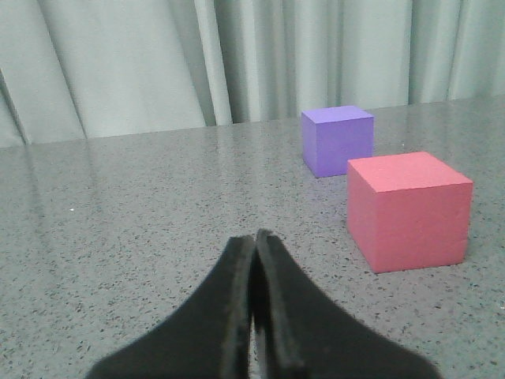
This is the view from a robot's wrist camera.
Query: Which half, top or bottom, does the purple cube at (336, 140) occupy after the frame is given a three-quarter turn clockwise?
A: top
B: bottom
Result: A: top
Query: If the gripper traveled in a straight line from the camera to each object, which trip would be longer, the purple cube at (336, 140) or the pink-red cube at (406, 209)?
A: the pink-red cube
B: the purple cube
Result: B: the purple cube
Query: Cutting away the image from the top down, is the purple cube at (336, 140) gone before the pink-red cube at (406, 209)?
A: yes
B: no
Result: A: yes
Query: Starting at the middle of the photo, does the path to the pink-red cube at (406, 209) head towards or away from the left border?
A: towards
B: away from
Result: B: away from
